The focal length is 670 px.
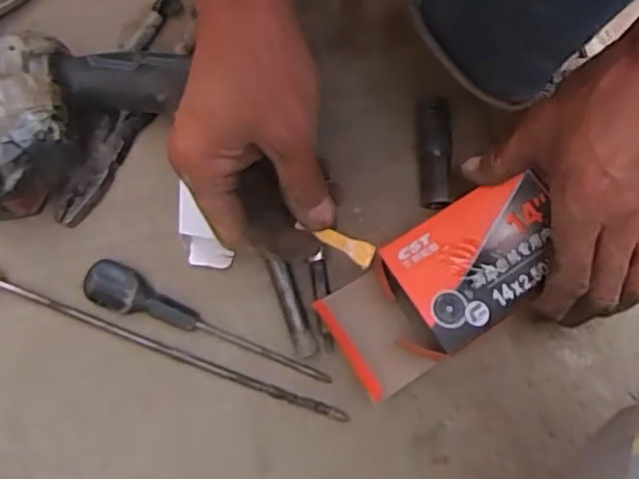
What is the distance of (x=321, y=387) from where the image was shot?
458 mm

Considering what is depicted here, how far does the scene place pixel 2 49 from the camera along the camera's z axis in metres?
0.42

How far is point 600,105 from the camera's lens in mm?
342

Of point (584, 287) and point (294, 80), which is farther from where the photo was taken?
point (584, 287)

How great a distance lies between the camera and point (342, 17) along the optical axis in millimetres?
505

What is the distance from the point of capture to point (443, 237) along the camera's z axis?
41.5cm

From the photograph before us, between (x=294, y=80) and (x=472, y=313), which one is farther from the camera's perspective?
(x=472, y=313)

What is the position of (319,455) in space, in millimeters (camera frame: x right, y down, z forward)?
(0, 138, 453)

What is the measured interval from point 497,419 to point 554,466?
4.5cm

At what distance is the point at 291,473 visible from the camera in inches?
17.83

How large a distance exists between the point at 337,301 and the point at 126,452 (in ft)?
0.56

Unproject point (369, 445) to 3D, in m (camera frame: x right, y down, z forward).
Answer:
(0.033, 0.131, 0.451)

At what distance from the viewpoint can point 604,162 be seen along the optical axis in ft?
1.12

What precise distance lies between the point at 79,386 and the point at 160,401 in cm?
5.5

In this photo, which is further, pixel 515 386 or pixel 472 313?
pixel 515 386

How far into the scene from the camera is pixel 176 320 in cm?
45.8

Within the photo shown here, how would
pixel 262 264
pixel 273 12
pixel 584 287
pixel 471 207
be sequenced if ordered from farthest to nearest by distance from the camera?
pixel 262 264, pixel 471 207, pixel 584 287, pixel 273 12

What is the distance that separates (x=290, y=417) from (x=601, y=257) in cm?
22.2

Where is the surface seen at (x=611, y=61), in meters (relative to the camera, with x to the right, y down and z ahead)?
(0.153, -0.094, 0.340)

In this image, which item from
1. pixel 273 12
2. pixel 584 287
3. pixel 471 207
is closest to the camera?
pixel 273 12

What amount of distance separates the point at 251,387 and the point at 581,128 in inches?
10.41

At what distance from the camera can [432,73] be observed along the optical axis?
1.650ft

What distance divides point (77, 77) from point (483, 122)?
28.4cm
